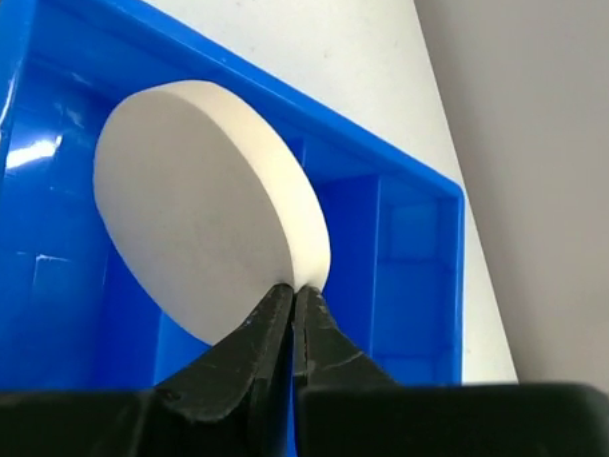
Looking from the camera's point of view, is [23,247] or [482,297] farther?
[482,297]

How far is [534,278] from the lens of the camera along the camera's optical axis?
0.673 meters

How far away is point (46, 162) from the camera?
25.3cm

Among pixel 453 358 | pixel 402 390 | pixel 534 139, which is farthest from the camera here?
pixel 534 139

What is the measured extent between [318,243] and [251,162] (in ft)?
0.092

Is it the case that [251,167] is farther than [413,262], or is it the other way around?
[413,262]

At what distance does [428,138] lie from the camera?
0.564 metres

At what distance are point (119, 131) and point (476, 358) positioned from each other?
0.557 m

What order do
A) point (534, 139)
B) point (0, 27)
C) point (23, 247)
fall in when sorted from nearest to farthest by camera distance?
point (0, 27), point (23, 247), point (534, 139)

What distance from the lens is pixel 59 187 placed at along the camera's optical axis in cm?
25.7

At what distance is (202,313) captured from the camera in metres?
0.168

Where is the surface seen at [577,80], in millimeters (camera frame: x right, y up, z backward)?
(284, 153, -538)

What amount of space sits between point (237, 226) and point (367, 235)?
9.14 inches

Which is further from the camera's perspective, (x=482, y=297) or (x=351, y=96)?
(x=482, y=297)

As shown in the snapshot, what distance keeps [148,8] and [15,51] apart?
5.9 cm

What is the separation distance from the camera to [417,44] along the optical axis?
1.843ft

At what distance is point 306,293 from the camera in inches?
5.23

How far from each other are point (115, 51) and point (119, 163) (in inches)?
3.58

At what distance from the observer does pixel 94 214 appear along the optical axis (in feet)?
0.887

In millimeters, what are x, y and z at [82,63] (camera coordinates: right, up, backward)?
(-102, 76, -242)

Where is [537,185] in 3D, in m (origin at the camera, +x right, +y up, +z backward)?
(0.276, 0.051, -0.614)

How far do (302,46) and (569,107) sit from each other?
1.048 ft

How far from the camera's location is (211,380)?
80mm
